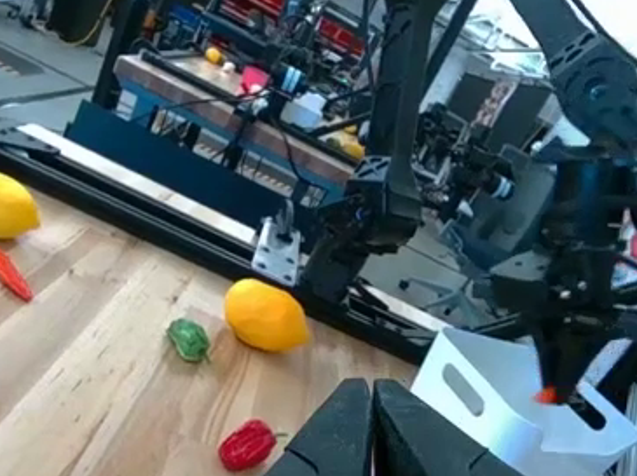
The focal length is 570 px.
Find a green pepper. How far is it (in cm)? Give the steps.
Position in the image: (189, 339)
Endpoints: (180, 320), (200, 361)
Apparent span = sqrt((200 - 180)^2 + (361 - 320)^2) = 46 px
Physical span: about 3.6 cm
Distance = focal length * physical span / apparent span = 570 * 3.6 / 46 = 44.6 cm
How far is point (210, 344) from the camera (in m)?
0.471
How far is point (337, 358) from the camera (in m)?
0.560
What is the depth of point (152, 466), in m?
0.329
